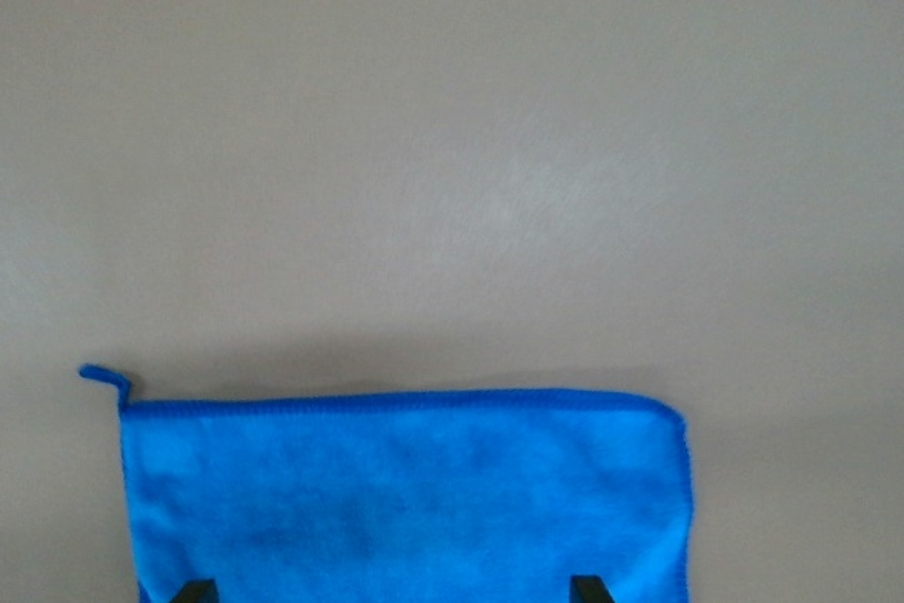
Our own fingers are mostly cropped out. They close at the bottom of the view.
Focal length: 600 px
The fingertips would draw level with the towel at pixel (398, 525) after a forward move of 13.8 centimeters.
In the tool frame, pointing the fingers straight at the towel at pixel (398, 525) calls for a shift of 0.6 centimeters left and 3.5 centimeters down.
